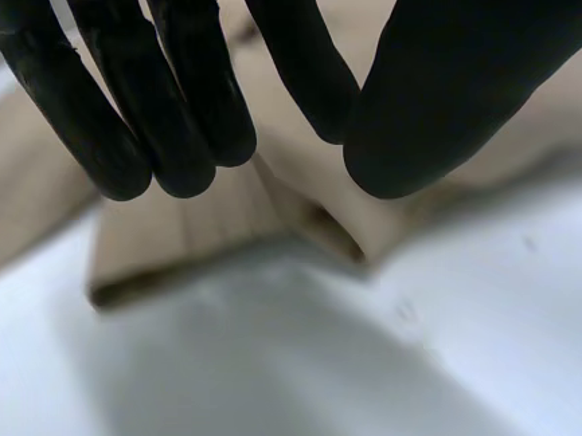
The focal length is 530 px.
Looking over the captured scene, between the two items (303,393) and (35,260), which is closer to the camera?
(303,393)

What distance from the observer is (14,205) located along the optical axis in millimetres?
294

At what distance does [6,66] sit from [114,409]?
593 mm

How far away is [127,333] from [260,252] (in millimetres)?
67

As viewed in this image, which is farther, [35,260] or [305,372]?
[35,260]

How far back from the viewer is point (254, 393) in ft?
0.622

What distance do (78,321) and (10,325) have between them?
0.036 m

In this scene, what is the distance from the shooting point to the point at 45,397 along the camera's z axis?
0.667 ft

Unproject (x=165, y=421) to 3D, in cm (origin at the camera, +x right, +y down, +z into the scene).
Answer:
(-4.5, 7.3, 18.8)

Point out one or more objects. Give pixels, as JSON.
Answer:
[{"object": "shorts", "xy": [184, 239]}]

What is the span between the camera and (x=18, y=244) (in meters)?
0.275

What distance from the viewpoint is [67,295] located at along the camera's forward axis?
9.53 inches

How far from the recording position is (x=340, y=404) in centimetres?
18.5

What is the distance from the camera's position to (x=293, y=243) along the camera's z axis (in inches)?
9.38

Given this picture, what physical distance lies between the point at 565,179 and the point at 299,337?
13.6cm

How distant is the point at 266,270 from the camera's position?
23.0cm

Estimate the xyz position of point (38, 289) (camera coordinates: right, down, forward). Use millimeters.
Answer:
(-123, 35, 249)
